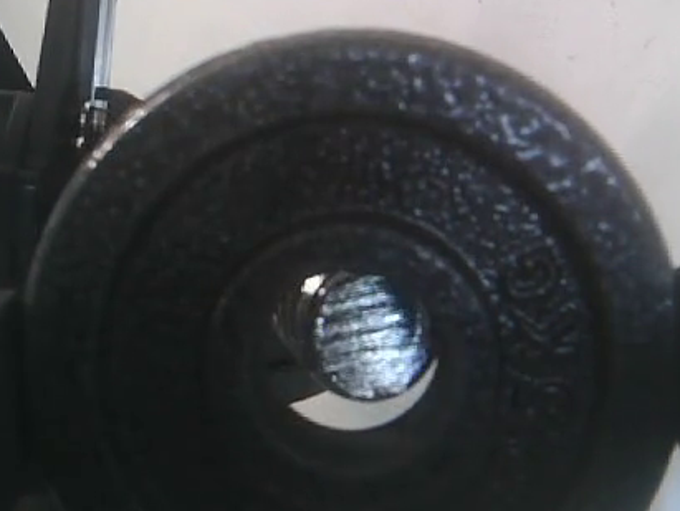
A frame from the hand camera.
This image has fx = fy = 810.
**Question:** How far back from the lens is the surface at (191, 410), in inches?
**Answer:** The camera is 3.8 inches from the surface at (191, 410).

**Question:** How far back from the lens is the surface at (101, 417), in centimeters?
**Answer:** I'd say 9.7 centimeters.

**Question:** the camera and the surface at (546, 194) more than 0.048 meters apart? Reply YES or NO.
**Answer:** YES.

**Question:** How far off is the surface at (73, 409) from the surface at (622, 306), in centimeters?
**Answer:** Close to 6.5 centimeters.

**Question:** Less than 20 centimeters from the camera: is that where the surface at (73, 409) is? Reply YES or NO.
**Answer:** YES.

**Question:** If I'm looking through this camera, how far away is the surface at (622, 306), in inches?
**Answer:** Somewhere near 3.8 inches.

